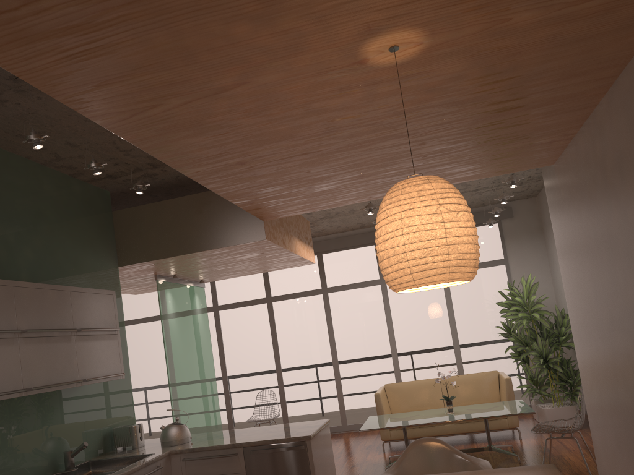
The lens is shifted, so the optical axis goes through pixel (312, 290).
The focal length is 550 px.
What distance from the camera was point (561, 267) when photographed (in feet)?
16.2

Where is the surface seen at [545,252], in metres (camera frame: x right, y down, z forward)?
(3.72, -0.61, 8.74)

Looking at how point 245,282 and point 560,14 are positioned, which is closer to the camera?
point 560,14

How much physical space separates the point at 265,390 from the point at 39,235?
583 cm

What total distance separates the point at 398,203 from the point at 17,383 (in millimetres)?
2709

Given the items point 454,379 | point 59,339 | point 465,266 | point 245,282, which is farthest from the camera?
point 245,282

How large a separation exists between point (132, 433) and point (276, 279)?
5.18 meters

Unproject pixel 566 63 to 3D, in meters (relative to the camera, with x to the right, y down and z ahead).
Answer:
(1.26, -1.13, 2.71)

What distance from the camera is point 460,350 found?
29.3 feet

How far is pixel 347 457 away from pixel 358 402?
1.98 metres

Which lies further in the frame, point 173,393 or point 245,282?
point 245,282

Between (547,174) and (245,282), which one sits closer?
(547,174)

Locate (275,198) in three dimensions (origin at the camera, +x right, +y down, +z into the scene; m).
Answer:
(-0.30, -0.74, 4.42)

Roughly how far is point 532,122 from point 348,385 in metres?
6.46

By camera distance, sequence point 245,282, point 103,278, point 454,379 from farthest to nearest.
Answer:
point 245,282
point 454,379
point 103,278

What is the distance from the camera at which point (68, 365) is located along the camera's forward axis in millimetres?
3923

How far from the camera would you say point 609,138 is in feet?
10.6

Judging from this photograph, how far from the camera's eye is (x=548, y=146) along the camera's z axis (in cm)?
406

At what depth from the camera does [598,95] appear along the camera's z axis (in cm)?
319

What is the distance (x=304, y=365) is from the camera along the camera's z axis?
949cm

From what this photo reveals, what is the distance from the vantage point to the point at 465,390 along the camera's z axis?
7.67 metres

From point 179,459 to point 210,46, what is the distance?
3.36 metres

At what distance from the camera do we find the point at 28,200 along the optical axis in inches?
171
